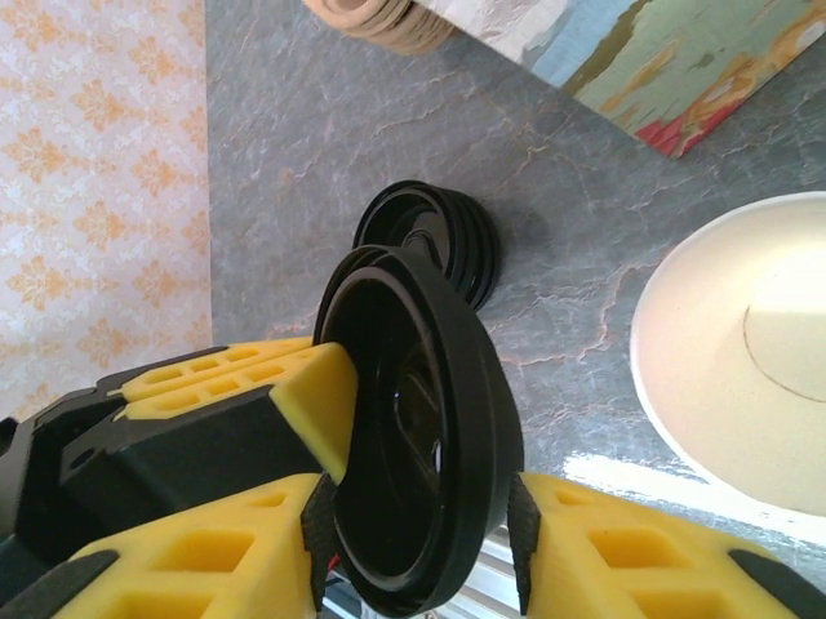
Operator: Compute the distance along the gripper's forward axis from the finger tips to the black lid at 440,225. [cm]
Robot: 22.5 centimeters.
Operator: Is the closest approach of the TCP's axis to the black lid at 440,225 within 4 centimeters?
Robot: yes
